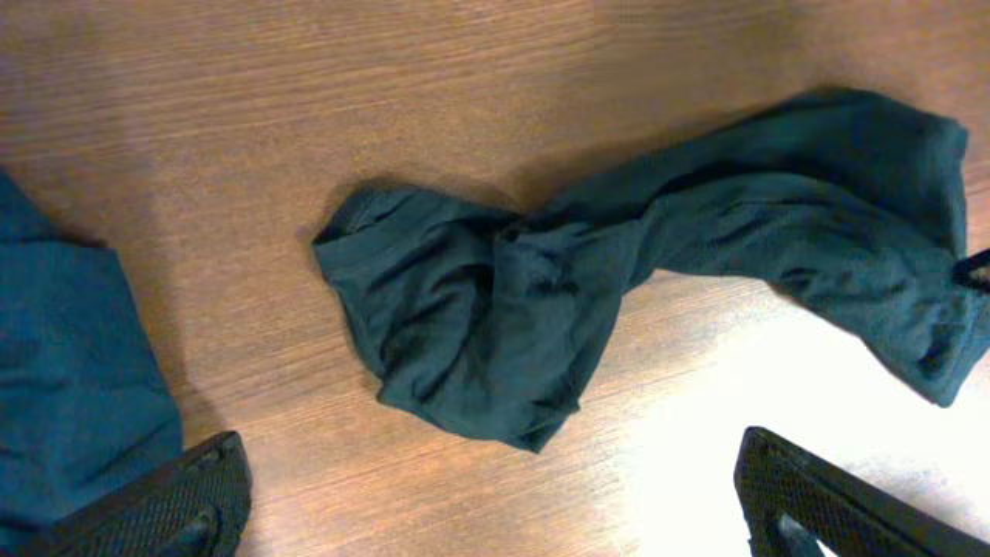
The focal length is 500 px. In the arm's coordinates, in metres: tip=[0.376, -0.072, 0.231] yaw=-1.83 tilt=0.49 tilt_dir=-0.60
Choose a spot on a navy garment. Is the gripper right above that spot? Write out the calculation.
Navy garment: at (809, 201)
Where the gripper would land: (431, 334)
Error right in the picture ≈ 0.281 m
Error up in the picture ≈ 0.096 m
Picture right, in the arm's axes = (cos(yaw), sin(yaw)) = (cos(-1.83), sin(-1.83)) = (-0.256, -0.967)
Picture up, in the arm's axes = (-sin(yaw), cos(yaw)) = (0.967, -0.256)
Move = error right × picture right + error up × picture up = 0.281 × (-0.256, -0.967) + 0.096 × (0.967, -0.256) = (0.021, -0.296) m
New position = tip + move = (0.376, -0.072) + (0.021, -0.296) = (0.397, -0.368) m
Distance to move = √(0.021² + (-0.296)²) = 0.297 m
Lined up (within 0.02 m)? 0.297 ≥ 0.02, so no
